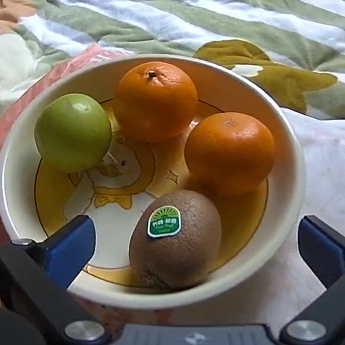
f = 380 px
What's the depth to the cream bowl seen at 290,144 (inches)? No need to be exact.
10 in
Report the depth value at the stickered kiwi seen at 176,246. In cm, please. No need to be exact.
19 cm
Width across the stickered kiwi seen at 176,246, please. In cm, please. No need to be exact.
5 cm
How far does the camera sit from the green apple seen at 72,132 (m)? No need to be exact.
0.23 m
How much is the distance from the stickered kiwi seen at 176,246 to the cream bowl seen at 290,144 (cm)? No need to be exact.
11 cm
